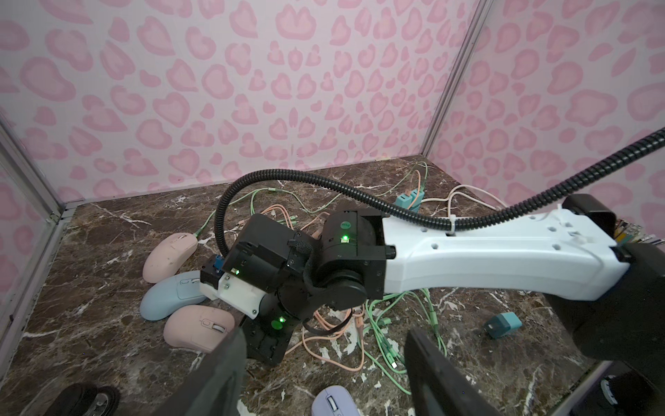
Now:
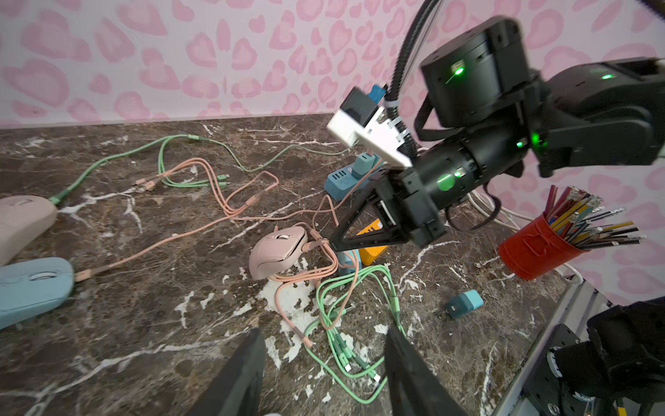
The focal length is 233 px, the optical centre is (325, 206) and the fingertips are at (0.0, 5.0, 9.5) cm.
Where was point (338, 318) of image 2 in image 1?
[385, 327]
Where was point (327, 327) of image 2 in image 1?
[376, 332]
